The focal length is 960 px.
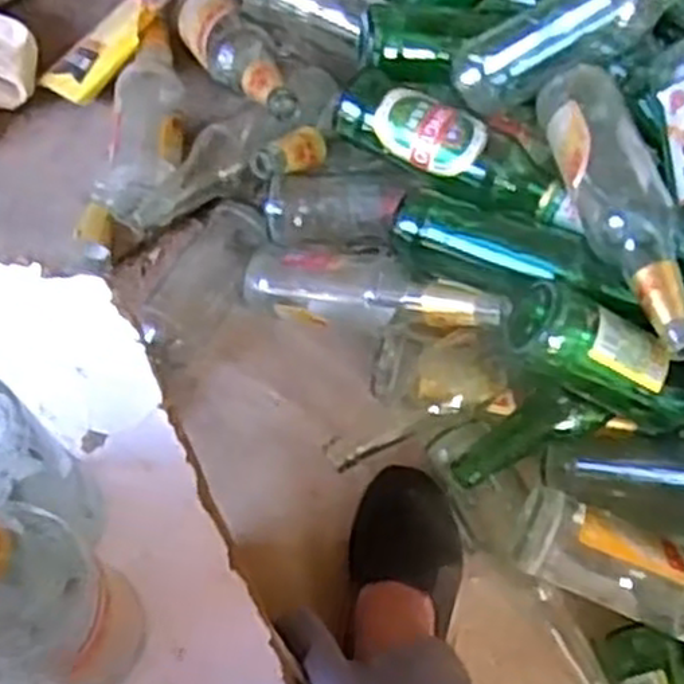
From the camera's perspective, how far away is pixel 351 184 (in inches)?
35.74

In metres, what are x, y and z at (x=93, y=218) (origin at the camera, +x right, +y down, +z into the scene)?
(-0.229, -0.112, 0.915)

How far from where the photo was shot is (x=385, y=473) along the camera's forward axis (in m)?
0.838

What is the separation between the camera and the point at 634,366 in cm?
70.9

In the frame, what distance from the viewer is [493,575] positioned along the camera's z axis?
0.810m

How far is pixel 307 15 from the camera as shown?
0.912m

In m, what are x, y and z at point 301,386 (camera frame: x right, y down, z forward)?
(-0.037, 0.044, 0.910)

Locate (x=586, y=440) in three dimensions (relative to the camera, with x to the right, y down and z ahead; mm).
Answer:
(214, 87, 823)

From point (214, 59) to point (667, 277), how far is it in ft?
1.571

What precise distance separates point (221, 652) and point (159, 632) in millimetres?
36

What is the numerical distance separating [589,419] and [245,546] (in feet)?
1.015

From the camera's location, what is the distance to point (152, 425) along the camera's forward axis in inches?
22.56

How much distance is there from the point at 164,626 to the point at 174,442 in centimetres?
10.6

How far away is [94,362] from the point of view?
0.594m

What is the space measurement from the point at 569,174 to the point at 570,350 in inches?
5.73

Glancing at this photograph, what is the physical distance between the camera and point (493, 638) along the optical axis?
0.798 metres

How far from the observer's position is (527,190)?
2.714ft
